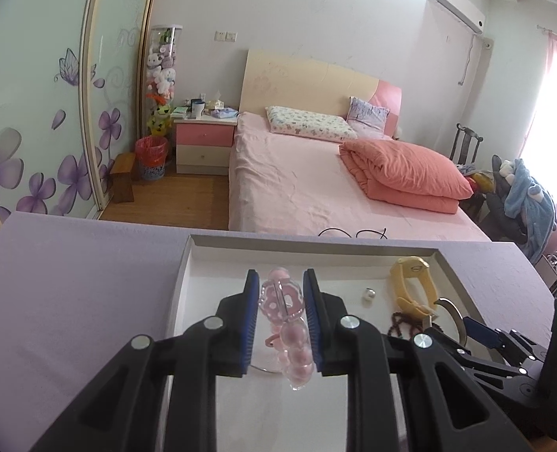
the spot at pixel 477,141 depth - 71.9 inches
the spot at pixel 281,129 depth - 60.1 inches
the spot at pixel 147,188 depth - 60.3 inches
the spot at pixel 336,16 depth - 55.5 inches
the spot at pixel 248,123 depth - 63.6 inches
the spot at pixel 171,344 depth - 2.6 inches
